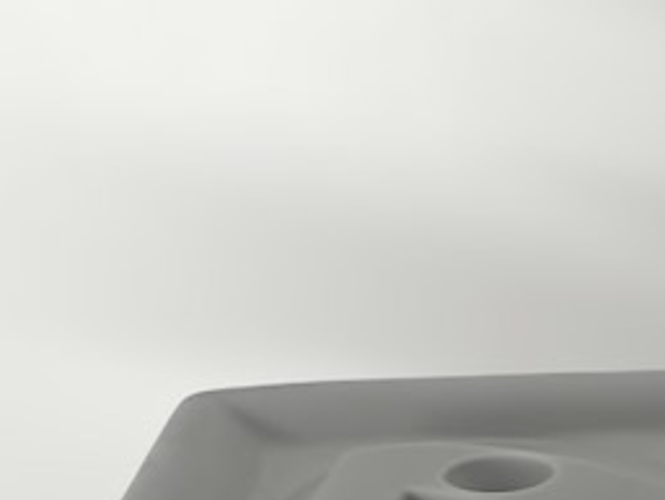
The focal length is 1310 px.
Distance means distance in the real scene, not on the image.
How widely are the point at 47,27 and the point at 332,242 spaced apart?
0.063 m

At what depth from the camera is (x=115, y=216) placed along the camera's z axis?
0.258 metres

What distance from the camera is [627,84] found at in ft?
0.781

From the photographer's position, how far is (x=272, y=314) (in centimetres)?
25.7

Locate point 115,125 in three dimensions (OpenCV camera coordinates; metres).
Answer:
(-0.039, -0.022, 0.255)

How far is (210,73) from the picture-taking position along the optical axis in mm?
250

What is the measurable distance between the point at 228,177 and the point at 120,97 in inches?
0.94

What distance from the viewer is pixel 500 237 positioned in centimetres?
24.7

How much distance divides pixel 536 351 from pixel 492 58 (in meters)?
0.056

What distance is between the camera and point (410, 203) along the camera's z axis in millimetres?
249

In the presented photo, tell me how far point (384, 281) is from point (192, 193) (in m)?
0.039

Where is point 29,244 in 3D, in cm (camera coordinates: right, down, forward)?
(-5.6, 0.0, 26.2)

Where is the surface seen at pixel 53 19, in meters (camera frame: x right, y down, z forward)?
(-0.049, -0.041, 0.253)

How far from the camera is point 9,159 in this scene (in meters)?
0.259

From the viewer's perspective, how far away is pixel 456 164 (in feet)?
0.807

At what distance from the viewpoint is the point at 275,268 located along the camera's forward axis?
25.5 cm
